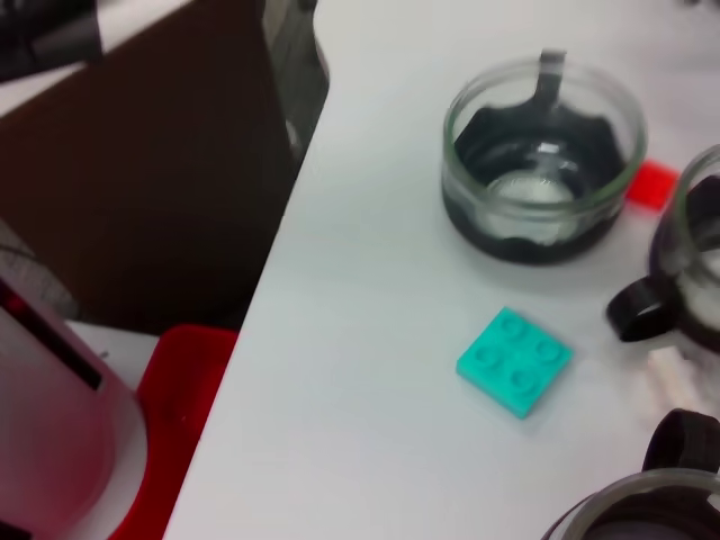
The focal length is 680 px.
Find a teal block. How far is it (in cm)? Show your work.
Position in the image: (515, 359)
Endpoints: (480, 336), (548, 386)
Span in the image = √((548 − 480)² + (386 − 336)²) = 84 px
Actual span ≈ 3.0 cm
Distance = focal length × actual span / span in the image = 680 × 3.0 / 84 = 24.3 cm
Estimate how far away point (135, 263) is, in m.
0.93
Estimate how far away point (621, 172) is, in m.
0.26
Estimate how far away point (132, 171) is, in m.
0.83
